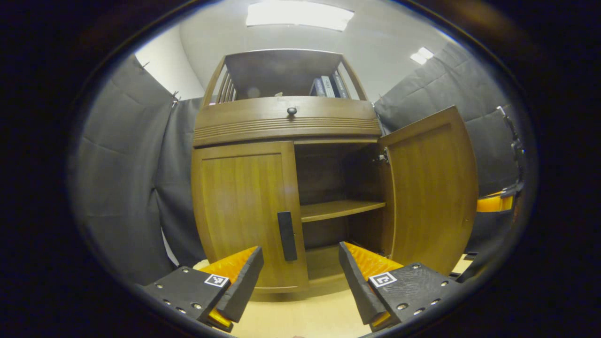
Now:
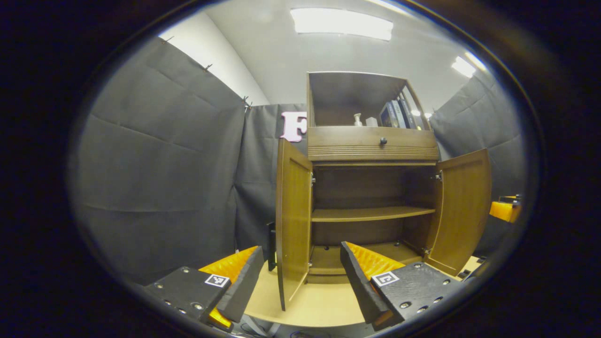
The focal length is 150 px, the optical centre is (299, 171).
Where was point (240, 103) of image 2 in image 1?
[168, 99]
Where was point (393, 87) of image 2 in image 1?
[326, 63]
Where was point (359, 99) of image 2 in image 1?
[287, 81]
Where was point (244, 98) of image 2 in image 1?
[174, 94]
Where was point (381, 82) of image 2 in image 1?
[310, 58]
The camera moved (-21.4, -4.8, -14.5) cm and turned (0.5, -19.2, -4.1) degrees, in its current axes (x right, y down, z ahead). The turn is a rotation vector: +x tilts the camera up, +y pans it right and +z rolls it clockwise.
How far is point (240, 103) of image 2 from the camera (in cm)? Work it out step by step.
In image 1: (168, 99)
Lens distortion: too large to triangulate
Depth ≈ 133.4 cm
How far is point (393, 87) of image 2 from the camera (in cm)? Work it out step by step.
In image 1: (326, 63)
Lens distortion: too large to triangulate
Depth ≈ 69.3 cm
